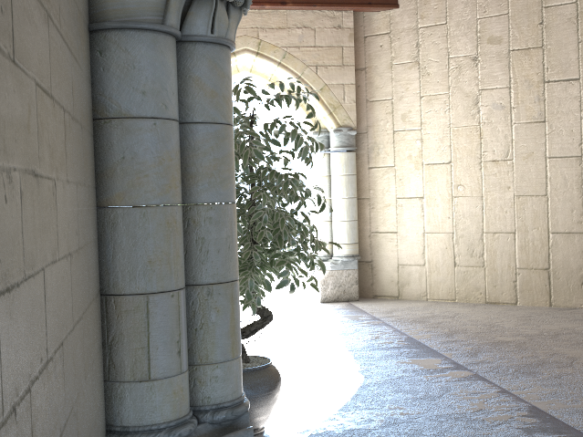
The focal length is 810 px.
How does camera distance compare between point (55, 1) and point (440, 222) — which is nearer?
point (55, 1)

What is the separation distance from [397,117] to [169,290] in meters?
6.25

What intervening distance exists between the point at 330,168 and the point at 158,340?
625cm

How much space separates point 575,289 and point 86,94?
6081 mm

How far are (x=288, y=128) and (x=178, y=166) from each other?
7.81 metres

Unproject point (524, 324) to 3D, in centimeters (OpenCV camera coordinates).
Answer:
(186, 85, 641)

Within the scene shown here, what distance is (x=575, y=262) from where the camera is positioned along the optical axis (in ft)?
23.5

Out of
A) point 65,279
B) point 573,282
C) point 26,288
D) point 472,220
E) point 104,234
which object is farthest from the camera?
point 472,220

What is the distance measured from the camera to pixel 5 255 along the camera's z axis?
2.99 feet

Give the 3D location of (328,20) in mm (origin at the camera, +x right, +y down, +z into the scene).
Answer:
(377, -1985, 8128)

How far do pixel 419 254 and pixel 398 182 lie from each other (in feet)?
2.50

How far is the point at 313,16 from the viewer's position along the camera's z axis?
810cm

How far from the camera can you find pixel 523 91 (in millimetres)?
7384

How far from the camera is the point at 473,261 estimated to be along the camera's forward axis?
773cm

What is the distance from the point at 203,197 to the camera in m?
2.33

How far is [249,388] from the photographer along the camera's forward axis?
353 cm

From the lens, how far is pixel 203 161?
91.5 inches

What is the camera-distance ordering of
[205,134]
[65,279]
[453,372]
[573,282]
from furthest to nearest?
[573,282], [453,372], [205,134], [65,279]

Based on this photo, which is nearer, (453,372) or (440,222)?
(453,372)

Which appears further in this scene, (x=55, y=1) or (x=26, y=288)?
(x=55, y=1)

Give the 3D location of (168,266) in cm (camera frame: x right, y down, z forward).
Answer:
(-33, 13, 218)

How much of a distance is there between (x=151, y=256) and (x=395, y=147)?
20.5 ft

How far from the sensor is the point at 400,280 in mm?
8205
